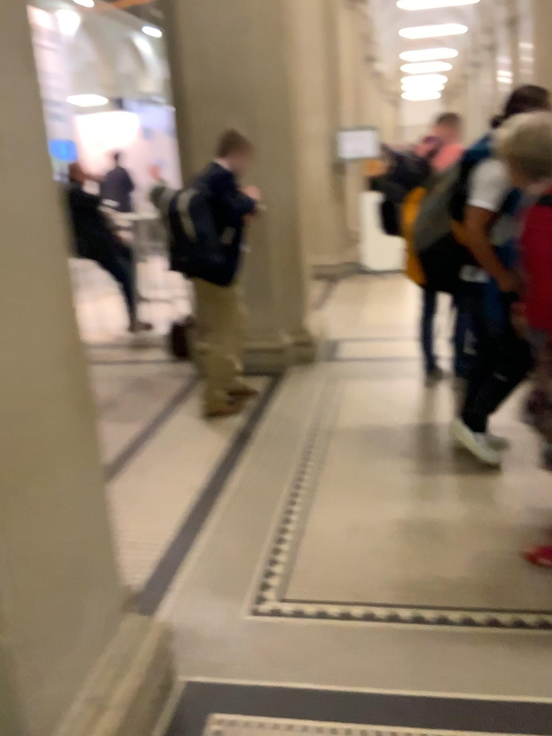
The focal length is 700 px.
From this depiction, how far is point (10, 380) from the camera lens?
1.46 meters

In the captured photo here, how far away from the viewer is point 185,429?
13.8 feet

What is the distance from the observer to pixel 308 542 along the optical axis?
2.84 metres

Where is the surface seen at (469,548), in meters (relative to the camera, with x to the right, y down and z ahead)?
(0.75, 0.70, 2.71)

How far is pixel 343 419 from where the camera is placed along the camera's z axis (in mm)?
4150

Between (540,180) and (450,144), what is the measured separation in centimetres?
199

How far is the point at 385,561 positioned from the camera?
2665 millimetres

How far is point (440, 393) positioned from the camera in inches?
174

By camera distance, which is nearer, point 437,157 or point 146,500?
point 146,500

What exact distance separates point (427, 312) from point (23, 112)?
338 centimetres

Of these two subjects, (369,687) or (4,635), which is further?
(369,687)

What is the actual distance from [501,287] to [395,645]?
1229mm

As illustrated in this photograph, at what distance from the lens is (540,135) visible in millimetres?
2232

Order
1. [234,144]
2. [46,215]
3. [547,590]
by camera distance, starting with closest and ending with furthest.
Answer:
[46,215] < [547,590] < [234,144]

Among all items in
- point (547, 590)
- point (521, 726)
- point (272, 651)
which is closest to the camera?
point (521, 726)

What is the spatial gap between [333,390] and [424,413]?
72 centimetres

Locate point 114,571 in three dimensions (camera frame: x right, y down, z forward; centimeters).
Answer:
(-46, 58, 201)

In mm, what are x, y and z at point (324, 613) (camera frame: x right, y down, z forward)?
(164, 833, 2389)

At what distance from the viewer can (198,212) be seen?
3838 millimetres

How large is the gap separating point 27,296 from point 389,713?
147 centimetres

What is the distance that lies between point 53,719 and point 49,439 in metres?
0.63

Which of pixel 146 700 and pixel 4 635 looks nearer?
pixel 4 635

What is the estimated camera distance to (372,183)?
4.24 meters
